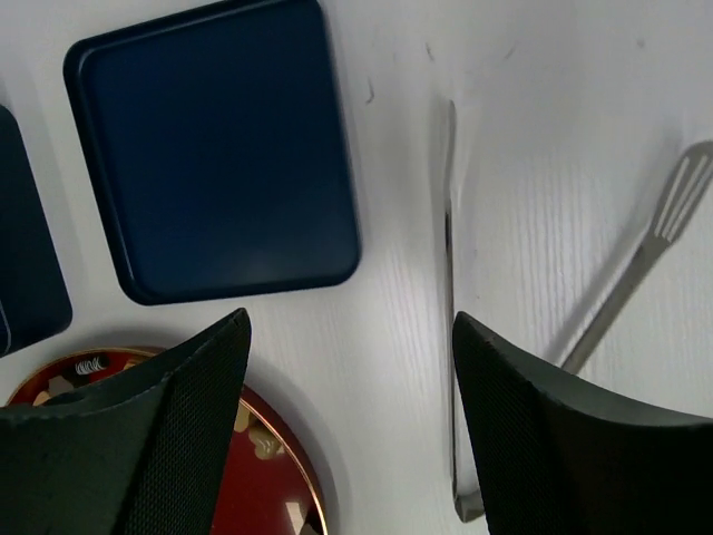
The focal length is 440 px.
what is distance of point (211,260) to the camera about 31.6cm
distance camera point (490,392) about 10.2cm
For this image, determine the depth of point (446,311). about 29.0cm
